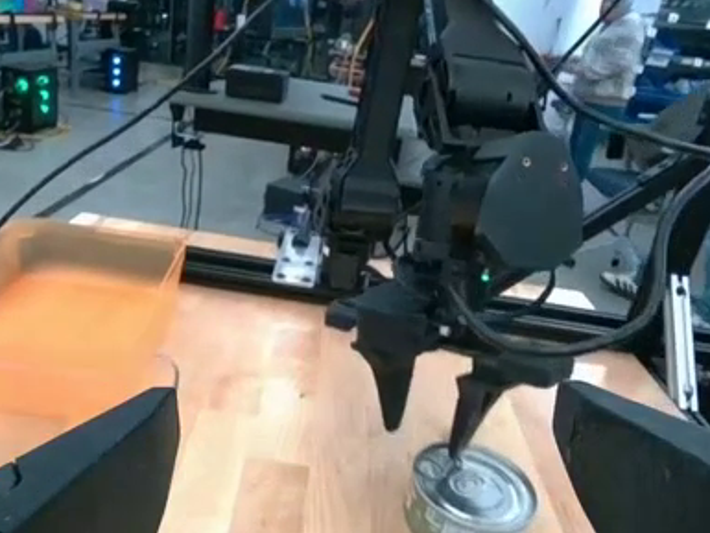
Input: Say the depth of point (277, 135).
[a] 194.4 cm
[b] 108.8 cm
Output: b
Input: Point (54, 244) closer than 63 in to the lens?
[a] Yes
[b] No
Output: a
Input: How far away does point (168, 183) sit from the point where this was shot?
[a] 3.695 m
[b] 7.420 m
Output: a
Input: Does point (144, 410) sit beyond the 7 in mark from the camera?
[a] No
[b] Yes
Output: a
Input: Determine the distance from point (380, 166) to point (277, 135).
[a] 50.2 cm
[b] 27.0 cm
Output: a
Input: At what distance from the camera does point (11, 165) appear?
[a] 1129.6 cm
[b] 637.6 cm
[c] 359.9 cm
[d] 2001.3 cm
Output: c
